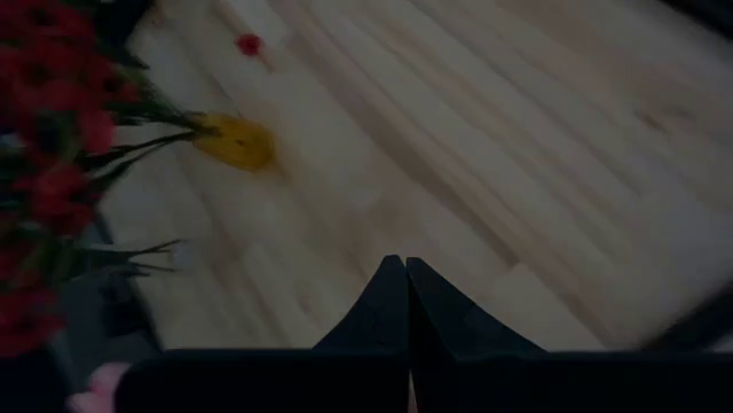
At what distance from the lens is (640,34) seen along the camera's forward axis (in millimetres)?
338

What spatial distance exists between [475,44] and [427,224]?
0.202 metres

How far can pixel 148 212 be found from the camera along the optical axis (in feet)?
1.973

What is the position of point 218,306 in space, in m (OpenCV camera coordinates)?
(-0.212, 0.137, 0.519)

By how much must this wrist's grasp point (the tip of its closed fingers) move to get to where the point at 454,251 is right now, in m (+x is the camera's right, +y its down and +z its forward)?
(0.079, 0.027, 0.282)

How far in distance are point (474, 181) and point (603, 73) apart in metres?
0.154

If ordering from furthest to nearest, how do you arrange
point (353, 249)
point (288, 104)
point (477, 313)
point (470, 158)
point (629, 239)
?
point (288, 104), point (353, 249), point (470, 158), point (629, 239), point (477, 313)

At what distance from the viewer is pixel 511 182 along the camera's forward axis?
37.4 centimetres

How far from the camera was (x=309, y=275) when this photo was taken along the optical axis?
462 mm

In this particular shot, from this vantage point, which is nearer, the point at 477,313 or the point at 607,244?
the point at 477,313

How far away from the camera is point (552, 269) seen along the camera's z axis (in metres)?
0.351

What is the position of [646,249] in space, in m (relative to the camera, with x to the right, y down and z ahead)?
(0.242, 0.035, 0.321)

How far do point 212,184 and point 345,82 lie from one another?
0.813 ft

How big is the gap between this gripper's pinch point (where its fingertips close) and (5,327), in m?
0.217

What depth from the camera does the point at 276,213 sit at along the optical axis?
492 mm

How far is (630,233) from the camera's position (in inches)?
12.88

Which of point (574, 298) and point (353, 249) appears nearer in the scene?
point (574, 298)

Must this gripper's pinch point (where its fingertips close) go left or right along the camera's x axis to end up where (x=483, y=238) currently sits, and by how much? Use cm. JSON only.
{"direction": "right", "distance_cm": 10.6}

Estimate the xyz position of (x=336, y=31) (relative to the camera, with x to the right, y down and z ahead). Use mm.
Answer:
(-43, -230, 481)

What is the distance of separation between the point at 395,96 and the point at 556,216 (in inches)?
8.59

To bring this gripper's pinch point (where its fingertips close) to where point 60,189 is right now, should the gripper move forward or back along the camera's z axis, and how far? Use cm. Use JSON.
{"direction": "forward", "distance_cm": 7.7}

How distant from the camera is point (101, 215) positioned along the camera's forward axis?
65.4cm

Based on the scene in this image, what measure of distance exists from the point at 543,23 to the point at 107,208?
72.0 centimetres

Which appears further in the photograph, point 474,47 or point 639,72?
point 474,47

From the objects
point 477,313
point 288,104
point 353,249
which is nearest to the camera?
point 477,313

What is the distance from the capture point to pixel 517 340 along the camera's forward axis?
0.199 ft
